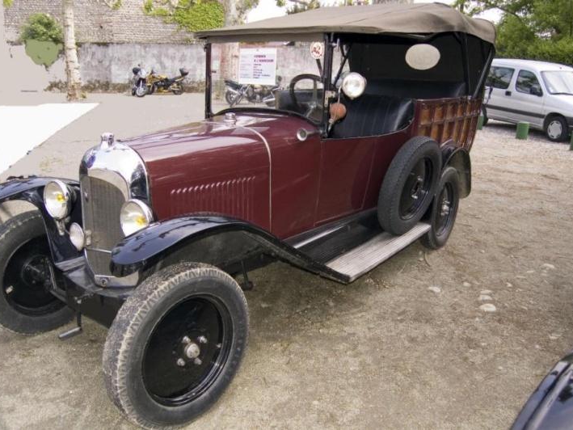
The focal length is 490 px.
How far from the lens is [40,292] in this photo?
10.3ft

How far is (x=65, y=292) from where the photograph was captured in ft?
8.96

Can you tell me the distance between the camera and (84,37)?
927 inches

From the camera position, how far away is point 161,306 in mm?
2165

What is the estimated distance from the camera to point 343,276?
312 cm

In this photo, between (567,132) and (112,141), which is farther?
(567,132)

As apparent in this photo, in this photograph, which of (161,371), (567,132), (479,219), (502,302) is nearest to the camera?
(161,371)

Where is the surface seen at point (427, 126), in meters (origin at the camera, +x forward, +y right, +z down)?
(4.15, 1.19, -0.75)

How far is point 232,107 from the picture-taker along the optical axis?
3646 millimetres

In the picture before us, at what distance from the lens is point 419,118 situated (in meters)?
4.00

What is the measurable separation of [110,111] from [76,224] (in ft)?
35.3

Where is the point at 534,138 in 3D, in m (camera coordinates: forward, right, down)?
(11.24, 5.68, -1.75)

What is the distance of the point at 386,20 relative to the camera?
132 inches

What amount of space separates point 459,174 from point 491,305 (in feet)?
4.98

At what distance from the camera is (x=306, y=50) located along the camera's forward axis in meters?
3.31

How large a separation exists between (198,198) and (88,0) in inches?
945

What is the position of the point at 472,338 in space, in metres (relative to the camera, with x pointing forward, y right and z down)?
(3.20, 1.21, 0.80)

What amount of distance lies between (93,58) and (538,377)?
20.2m

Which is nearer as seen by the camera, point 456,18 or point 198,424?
point 198,424

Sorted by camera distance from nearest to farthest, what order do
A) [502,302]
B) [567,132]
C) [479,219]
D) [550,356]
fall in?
[550,356] < [502,302] < [479,219] < [567,132]

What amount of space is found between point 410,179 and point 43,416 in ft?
9.54

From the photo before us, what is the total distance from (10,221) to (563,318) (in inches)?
146

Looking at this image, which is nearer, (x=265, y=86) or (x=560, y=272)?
(x=265, y=86)
